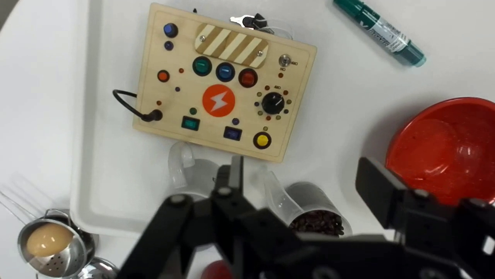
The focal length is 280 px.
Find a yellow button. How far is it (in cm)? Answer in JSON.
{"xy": [262, 140], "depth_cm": 35.4}
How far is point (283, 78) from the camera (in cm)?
33.5
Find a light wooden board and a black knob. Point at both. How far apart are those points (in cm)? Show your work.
Light wooden board: at (160, 59), depth ≈ 33.0 cm
Black knob: at (272, 103), depth ≈ 33.2 cm
Offset across the image ≈ 13.9 cm
Depth offset = 33.2 − 33.0 = 0.2 cm
Distance = √(offset across the image² + depth offset²) = √(13.9² + 0.2²) = 13.9 cm
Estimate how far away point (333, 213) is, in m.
0.33
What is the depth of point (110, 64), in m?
0.36
